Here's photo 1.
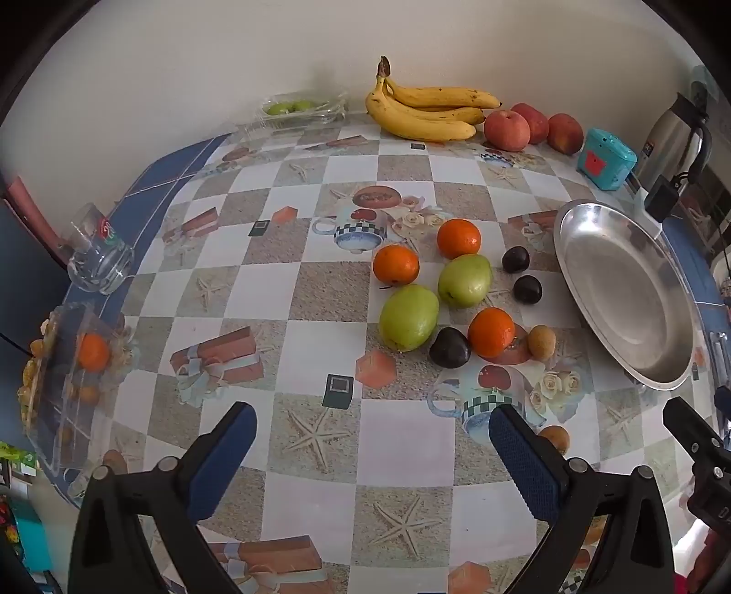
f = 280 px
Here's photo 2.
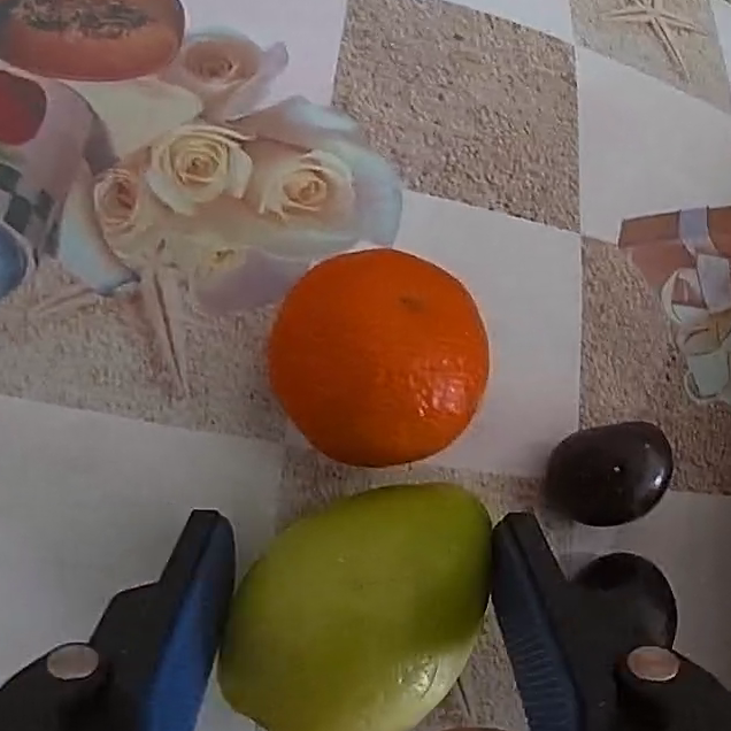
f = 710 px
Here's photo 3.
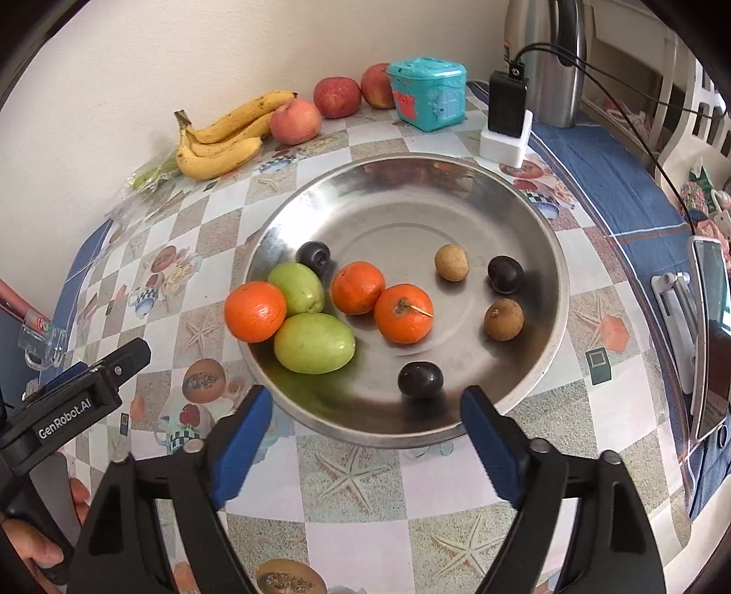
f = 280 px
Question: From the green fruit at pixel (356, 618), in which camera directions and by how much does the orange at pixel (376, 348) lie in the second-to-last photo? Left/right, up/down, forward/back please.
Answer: right: 0.1 in, then up: 1.6 in, then forward: 0.5 in

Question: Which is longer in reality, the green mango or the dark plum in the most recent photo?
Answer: the green mango

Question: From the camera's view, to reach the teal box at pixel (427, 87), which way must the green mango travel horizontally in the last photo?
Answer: right

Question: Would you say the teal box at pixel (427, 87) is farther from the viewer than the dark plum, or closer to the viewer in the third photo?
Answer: farther

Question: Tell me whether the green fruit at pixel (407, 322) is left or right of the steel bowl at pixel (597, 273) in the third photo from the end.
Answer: left

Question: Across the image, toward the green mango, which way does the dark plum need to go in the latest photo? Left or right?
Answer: left

